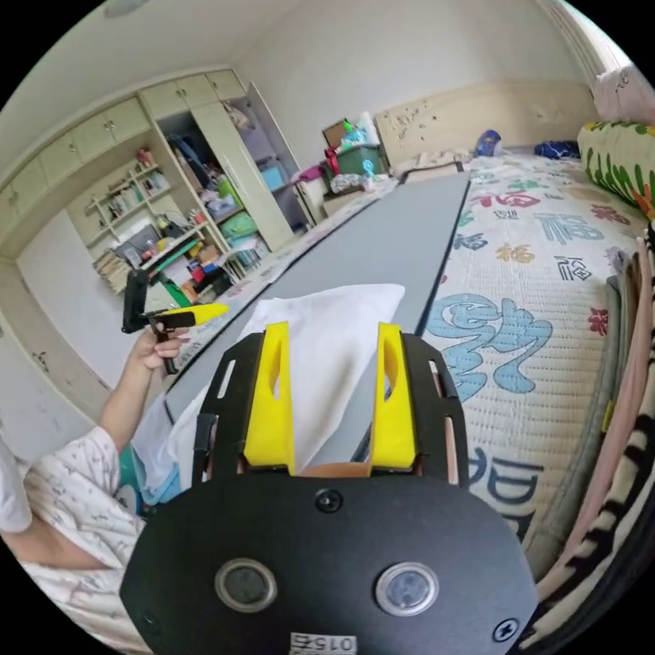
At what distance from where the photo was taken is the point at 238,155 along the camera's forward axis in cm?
289.5

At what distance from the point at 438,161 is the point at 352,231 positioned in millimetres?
1827

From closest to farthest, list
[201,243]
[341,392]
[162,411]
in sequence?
[341,392] → [162,411] → [201,243]

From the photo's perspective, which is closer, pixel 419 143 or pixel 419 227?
pixel 419 227

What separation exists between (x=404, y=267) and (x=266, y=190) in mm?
3834

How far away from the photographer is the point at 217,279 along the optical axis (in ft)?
10.797

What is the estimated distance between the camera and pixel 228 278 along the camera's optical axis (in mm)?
3110

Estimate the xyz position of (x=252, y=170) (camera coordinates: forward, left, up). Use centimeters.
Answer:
(313.2, 127.3, 265.4)

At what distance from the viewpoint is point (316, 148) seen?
9.742 feet

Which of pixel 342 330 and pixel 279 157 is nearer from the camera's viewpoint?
pixel 342 330

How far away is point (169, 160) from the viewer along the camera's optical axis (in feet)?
7.597

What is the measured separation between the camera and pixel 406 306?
41.2 centimetres

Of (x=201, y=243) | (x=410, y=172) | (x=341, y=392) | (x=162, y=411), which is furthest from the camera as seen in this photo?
(x=201, y=243)

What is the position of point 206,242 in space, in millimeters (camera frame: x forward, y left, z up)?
(3169, 1952, 1377)

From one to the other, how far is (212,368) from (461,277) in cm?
68.3

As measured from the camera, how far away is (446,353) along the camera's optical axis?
314mm

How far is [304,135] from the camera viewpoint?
2894 millimetres

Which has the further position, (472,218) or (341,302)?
(472,218)

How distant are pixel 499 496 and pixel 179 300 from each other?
373.3 cm

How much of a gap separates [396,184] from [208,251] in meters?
2.831

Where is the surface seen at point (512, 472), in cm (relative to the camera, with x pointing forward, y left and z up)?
(16.3, -20.6, -16.0)

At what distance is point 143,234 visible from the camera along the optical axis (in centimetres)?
258.7

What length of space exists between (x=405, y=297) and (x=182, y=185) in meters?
3.817
